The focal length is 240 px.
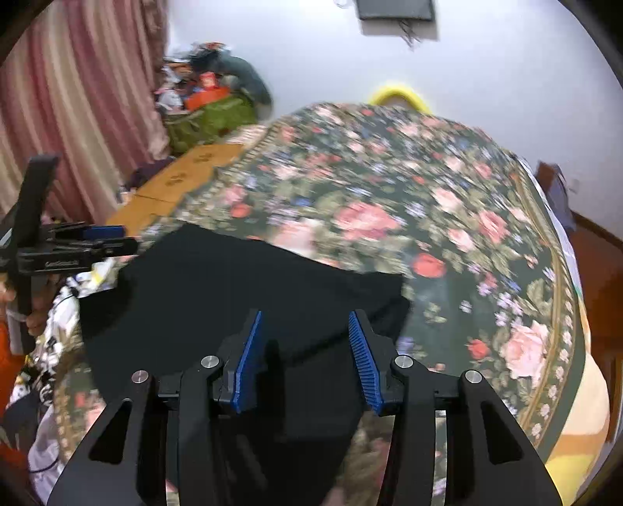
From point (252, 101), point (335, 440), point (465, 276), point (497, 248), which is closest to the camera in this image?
point (335, 440)

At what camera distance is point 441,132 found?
0.48m

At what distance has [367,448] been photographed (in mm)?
123

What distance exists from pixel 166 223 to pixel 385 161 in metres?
0.47

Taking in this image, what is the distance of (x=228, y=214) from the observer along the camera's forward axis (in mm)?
340

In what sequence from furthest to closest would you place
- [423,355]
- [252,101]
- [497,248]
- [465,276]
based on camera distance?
1. [252,101]
2. [497,248]
3. [465,276]
4. [423,355]

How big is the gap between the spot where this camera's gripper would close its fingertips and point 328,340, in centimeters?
4.1

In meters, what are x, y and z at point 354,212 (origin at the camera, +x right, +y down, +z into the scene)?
(0.052, -0.048, 0.244)

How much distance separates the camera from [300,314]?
17.6cm

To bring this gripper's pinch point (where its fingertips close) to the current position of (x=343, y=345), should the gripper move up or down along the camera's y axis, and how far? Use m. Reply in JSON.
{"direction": "down", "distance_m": 0.024}

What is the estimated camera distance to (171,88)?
1290 mm

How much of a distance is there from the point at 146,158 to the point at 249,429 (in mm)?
1850

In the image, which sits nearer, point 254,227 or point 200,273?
point 200,273

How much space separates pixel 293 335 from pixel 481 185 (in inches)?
18.01

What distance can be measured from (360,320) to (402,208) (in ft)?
0.59

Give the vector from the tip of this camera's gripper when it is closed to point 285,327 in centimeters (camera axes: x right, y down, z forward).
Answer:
(-1.5, 1.4, 4.2)

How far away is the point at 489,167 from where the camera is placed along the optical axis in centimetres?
38.5

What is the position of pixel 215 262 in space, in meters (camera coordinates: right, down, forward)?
(-0.088, 0.004, 0.228)

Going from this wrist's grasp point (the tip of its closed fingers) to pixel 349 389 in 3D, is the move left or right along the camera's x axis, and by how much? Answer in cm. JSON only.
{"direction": "right", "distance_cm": 2.9}

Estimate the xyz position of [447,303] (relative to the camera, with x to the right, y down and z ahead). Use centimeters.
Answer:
(12.1, 3.8, 17.5)

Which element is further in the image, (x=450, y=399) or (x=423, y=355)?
(x=423, y=355)

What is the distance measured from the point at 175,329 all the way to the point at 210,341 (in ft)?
0.13

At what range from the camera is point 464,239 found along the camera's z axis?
0.710 ft

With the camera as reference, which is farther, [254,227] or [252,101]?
[252,101]

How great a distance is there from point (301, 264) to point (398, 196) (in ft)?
0.48

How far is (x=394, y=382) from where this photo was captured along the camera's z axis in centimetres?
6.8

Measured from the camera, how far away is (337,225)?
0.777ft
